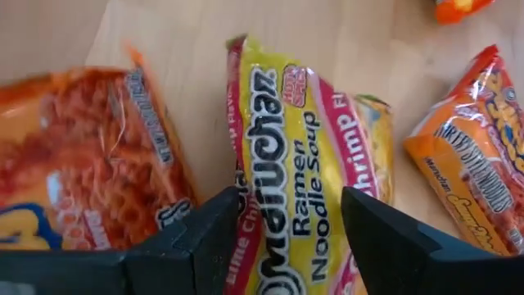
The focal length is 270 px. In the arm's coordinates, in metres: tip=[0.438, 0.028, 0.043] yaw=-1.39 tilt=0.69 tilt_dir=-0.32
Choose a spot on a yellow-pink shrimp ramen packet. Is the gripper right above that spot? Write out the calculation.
Yellow-pink shrimp ramen packet: at (299, 156)
Where the gripper would land: (288, 196)
Gap right in the picture ≈ -0.001 m
Gap up in the picture ≈ 0.015 m
Picture right, in the arm's axes = (cos(yaw), sin(yaw)) = (cos(-1.39), sin(-1.39)) = (0.180, -0.984)
Picture up, in the arm's axes = (-sin(yaw), cos(yaw)) = (0.984, 0.180)
Move = gap right × picture right + gap up × picture up = -0.001 × (0.180, -0.984) + 0.015 × (0.984, 0.180) = (0.015, 0.004) m
Goal = tip + move = (0.438, 0.028) + (0.015, 0.004) = (0.453, 0.032) m
Distance to move = √(0.015² + 0.004²) = 0.016 m
Lined up (within 0.02 m)? 0.016 < 0.02, so yes
